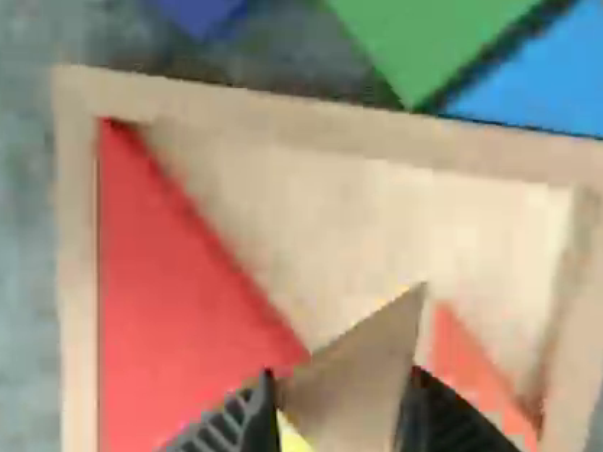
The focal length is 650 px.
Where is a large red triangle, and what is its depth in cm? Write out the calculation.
Location: (177, 319)
Endpoints: (100, 307), (271, 306)
Size in pixels = √((271 − 100)² + (307 − 306)²) = 171 px
Real size ≈ 3.8 cm
Distance = focal length × real size ÷ size in pixels = 650 × 3.8 ÷ 171 = 14.4 cm
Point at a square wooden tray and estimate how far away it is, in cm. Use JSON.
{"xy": [73, 263], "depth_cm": 14.6}
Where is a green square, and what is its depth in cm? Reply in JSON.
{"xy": [427, 15], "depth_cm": 11.9}
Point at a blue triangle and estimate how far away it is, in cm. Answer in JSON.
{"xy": [567, 80], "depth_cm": 12.0}
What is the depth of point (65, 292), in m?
0.148
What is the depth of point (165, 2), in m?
0.123
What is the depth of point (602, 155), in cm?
12.3
